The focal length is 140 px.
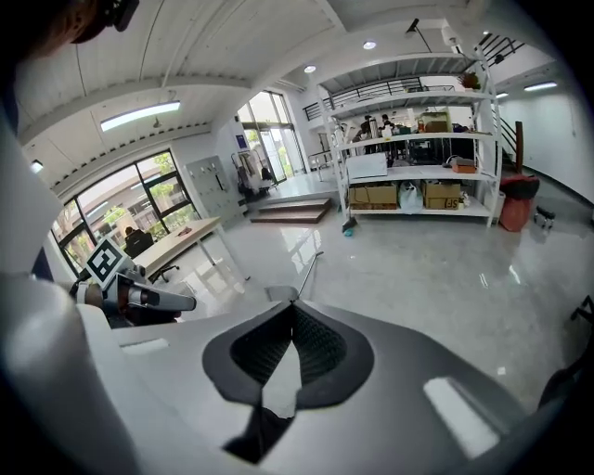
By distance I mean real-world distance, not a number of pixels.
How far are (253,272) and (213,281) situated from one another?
60.1 cm

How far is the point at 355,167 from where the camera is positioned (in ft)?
4.82

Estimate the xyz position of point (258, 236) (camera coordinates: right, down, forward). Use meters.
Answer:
(-0.637, 0.041, 2.405)

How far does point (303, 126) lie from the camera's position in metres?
6.17

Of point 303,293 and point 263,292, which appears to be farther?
point 263,292

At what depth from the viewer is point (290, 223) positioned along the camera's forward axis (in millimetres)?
2492

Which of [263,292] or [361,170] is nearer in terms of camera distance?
[263,292]

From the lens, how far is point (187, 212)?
3.12m

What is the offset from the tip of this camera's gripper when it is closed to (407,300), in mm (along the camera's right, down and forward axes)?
(779, 402, 647)

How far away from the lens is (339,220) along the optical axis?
2047 millimetres

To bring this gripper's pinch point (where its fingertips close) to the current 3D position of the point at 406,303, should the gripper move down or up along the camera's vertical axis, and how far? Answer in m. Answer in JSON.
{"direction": "down", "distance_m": 0.419}

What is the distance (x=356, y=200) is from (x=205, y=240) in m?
3.40

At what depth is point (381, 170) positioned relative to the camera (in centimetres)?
131.5

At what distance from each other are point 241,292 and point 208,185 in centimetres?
278.5

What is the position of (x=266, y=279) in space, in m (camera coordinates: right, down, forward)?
(-0.288, 0.471, 1.382)

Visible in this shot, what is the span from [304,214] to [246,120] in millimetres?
4587

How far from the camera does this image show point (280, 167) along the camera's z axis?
224.52 inches

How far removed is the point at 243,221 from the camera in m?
3.52

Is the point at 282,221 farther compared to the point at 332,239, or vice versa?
the point at 282,221

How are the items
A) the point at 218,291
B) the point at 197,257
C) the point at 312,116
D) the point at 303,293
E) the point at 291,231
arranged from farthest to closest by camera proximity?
the point at 312,116 → the point at 197,257 → the point at 291,231 → the point at 218,291 → the point at 303,293

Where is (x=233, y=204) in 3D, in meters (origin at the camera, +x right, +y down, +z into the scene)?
(-1.607, -0.763, 3.458)

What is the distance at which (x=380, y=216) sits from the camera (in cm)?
177.8

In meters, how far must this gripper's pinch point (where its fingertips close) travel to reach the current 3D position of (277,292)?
0.94

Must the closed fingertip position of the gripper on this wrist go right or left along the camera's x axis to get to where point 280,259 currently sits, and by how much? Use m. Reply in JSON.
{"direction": "left", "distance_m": 0.161}

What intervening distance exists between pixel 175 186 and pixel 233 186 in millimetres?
1565

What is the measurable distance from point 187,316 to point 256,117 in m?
6.35

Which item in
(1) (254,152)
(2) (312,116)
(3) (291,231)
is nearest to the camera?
(3) (291,231)
